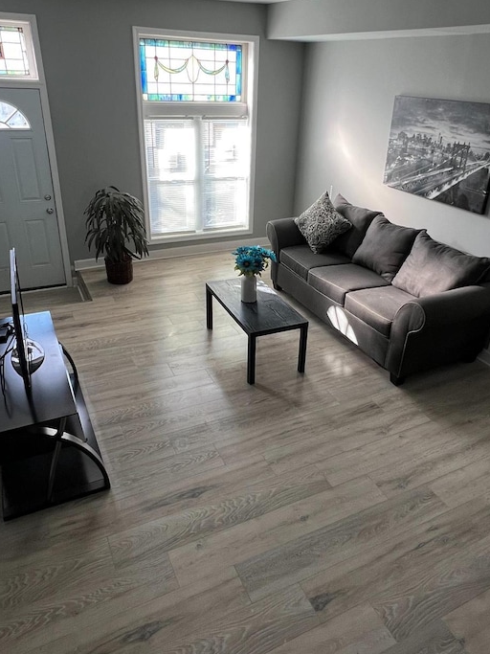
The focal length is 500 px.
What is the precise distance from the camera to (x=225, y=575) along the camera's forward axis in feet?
7.60

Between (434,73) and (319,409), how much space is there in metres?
2.90

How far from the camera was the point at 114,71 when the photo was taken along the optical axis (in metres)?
4.81

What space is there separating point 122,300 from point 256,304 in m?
1.64

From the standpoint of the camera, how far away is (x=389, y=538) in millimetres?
2487

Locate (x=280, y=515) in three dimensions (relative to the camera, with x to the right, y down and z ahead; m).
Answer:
(0.19, 0.97, 2.61)

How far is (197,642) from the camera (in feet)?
6.76

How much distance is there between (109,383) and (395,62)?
3685mm

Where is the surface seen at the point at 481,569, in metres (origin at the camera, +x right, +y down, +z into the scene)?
(1.12, 1.14, 2.34)

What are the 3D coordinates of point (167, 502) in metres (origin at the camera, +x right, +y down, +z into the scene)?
(-0.41, 0.92, 2.69)

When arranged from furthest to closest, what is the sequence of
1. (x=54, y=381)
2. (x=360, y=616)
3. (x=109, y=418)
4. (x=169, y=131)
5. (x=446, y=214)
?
(x=169, y=131) → (x=446, y=214) → (x=109, y=418) → (x=54, y=381) → (x=360, y=616)

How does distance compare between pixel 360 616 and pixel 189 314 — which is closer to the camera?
pixel 360 616

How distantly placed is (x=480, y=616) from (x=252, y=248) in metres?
2.62

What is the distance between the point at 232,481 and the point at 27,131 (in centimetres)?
374

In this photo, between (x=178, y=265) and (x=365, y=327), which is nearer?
(x=365, y=327)

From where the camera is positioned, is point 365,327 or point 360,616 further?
point 365,327

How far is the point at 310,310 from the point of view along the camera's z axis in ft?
15.3

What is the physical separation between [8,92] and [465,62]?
385cm

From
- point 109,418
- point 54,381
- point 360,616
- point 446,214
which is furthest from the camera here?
point 446,214

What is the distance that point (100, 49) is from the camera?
468 centimetres

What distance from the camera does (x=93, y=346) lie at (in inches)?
161

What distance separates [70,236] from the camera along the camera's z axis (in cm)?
519

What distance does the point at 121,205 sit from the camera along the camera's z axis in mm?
4842
